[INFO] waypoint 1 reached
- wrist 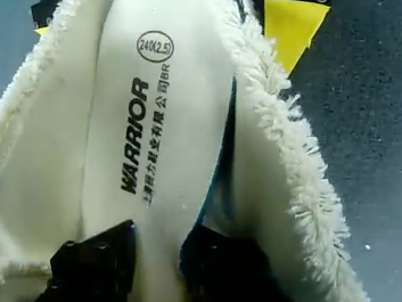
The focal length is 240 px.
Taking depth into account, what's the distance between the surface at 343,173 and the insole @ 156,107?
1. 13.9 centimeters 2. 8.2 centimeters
2. 8.2 centimeters
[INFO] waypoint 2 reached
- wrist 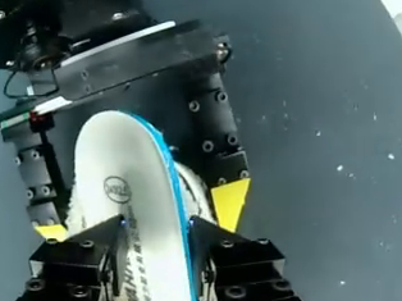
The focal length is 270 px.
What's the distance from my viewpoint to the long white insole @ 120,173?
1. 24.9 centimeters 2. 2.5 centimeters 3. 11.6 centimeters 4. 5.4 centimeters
3. 11.6 centimeters
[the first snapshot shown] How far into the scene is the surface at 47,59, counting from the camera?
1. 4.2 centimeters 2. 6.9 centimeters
2. 6.9 centimeters
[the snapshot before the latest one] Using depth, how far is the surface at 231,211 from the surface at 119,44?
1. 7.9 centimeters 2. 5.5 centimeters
1. 7.9 centimeters
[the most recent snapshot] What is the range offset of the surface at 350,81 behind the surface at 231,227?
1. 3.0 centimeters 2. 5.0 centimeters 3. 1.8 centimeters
1. 3.0 centimeters
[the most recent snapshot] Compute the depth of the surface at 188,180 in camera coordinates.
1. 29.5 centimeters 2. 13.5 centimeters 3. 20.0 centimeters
2. 13.5 centimeters
